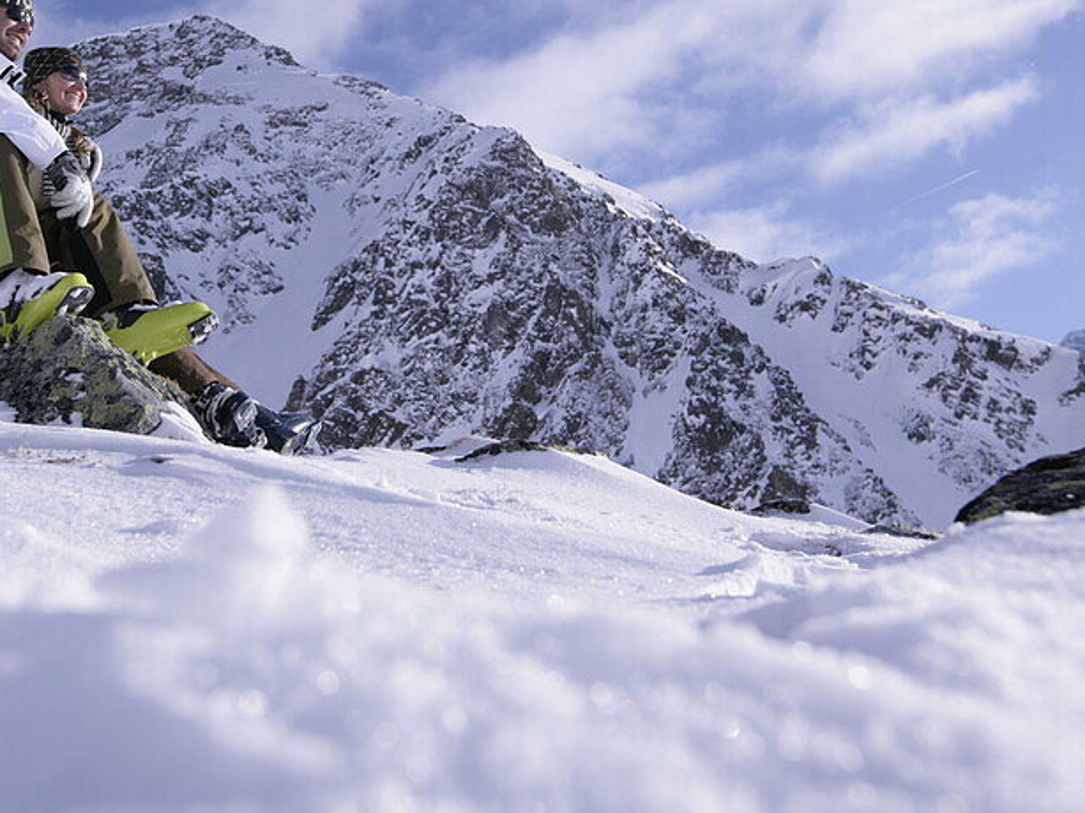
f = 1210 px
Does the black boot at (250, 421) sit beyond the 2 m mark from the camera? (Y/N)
Y
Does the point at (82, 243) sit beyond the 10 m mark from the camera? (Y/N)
N
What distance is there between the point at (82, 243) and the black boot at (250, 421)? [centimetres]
90.4
